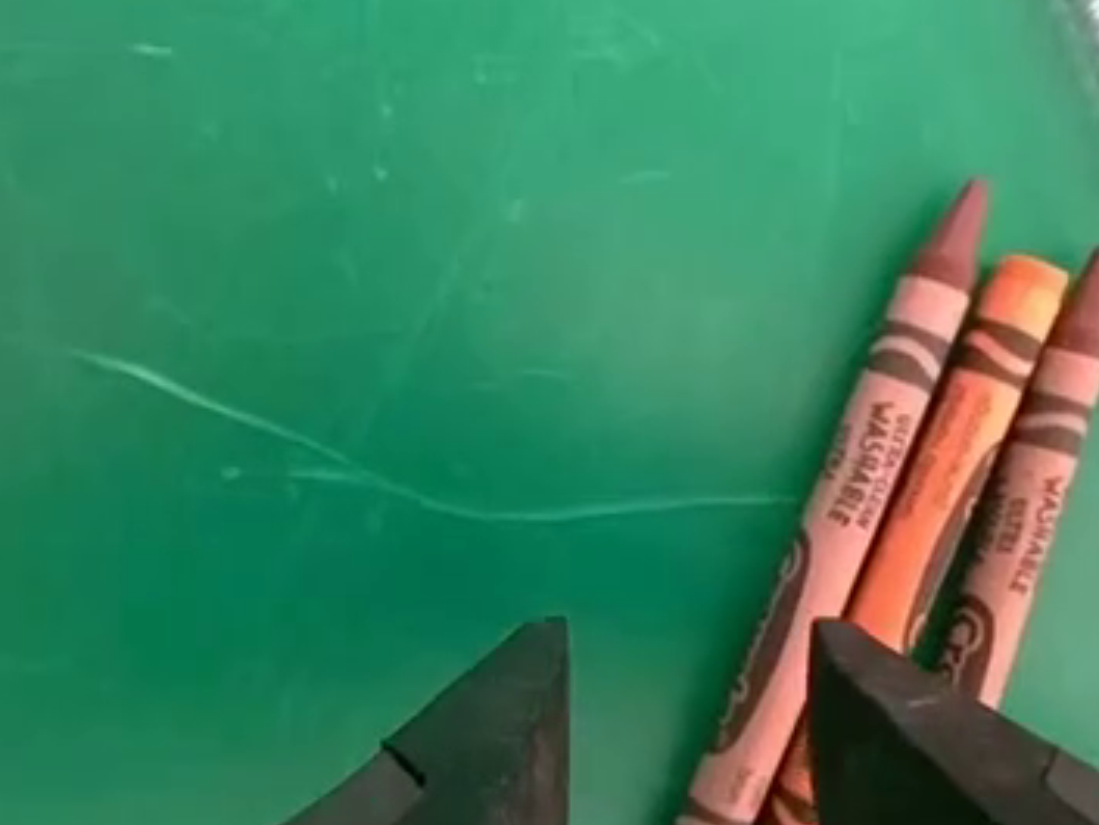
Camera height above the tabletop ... 4.5 in.
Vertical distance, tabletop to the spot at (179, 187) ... 0.0 in.
